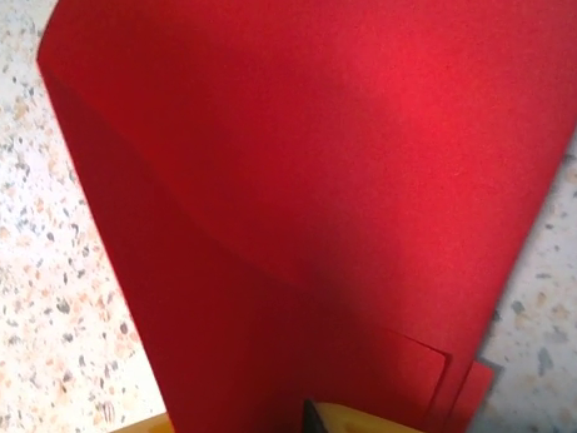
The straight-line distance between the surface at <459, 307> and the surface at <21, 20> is 16 cm.
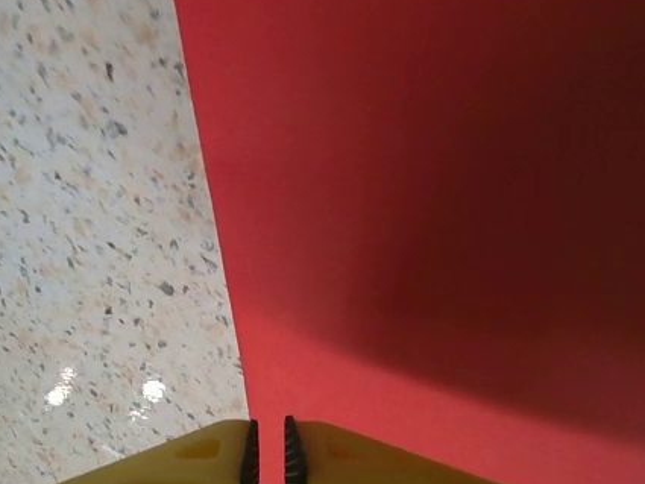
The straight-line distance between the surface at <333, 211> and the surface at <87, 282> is 7 cm.
